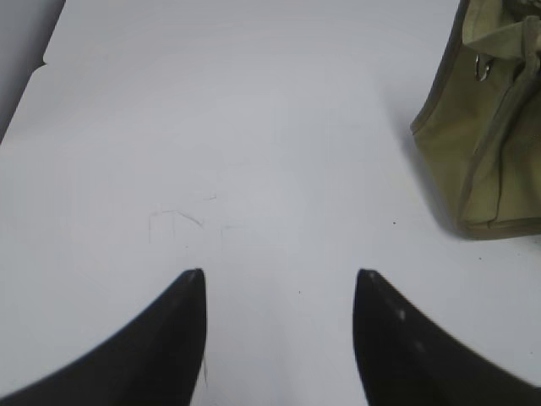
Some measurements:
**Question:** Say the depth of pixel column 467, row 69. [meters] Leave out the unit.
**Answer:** 0.378

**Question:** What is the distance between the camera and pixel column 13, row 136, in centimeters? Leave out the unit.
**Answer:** 55.5

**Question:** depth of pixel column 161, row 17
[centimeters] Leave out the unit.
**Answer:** 74.7

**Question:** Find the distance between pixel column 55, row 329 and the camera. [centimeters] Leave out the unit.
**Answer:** 37.2

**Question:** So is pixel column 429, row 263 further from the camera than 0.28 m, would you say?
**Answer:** yes

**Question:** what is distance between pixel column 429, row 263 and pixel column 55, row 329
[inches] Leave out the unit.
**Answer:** 13.5

